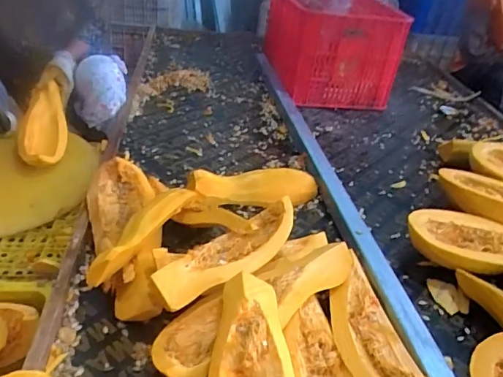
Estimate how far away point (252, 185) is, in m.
0.994
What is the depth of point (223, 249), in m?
0.728
